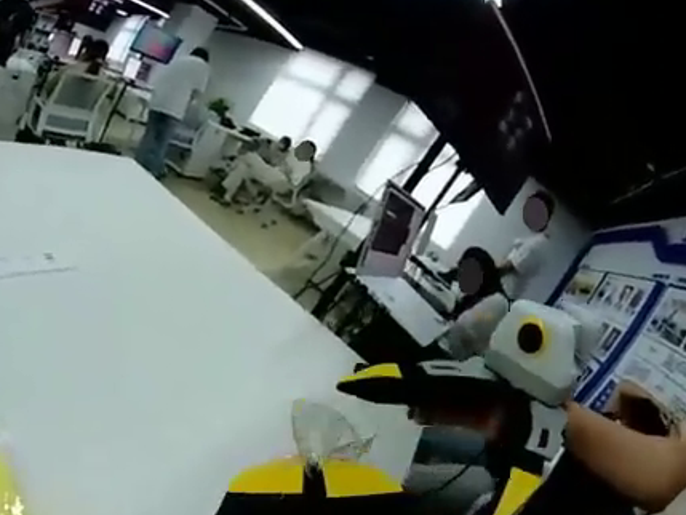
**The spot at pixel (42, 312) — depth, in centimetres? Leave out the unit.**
29.0

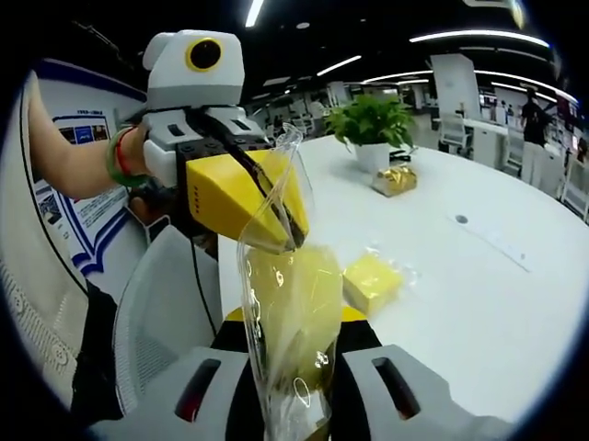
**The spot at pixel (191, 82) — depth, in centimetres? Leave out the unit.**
9.4

